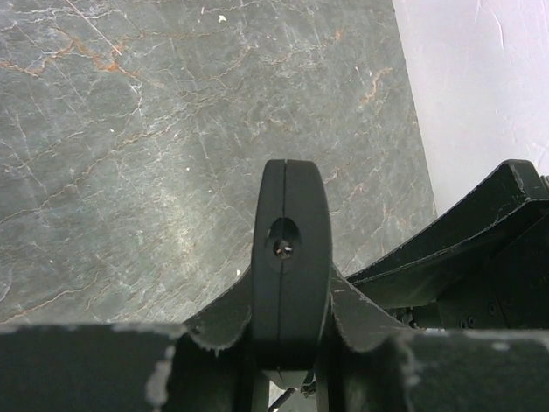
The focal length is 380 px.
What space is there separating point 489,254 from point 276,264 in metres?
0.13

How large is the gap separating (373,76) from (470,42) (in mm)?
263

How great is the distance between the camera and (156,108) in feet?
0.94

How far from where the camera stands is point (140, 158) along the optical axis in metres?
0.27

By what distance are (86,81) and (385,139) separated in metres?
0.47

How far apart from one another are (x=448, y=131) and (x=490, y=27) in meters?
0.20

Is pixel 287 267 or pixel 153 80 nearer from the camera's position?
pixel 287 267

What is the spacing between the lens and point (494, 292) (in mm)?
156

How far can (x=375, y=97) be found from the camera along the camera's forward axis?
0.59m

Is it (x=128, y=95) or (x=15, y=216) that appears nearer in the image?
(x=15, y=216)

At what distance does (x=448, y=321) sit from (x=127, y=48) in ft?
0.90

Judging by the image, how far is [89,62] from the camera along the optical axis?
253 mm

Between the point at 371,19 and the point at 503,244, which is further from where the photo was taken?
the point at 371,19

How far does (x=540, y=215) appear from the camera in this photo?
0.442ft

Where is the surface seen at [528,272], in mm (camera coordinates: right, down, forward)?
(99, 26, 139)

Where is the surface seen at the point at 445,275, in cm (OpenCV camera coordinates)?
(7.9, 3.2, 16.9)

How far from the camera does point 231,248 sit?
32.4 cm

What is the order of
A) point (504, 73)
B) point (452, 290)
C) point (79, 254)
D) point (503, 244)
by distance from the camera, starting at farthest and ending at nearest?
point (504, 73) > point (79, 254) > point (452, 290) > point (503, 244)

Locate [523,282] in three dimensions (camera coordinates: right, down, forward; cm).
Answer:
(9.8, 3.0, 14.1)

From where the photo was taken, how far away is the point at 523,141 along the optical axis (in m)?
0.68

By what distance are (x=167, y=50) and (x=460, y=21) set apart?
0.64 meters

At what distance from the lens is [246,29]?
0.38 meters

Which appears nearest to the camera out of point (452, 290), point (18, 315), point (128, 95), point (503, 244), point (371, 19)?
point (503, 244)
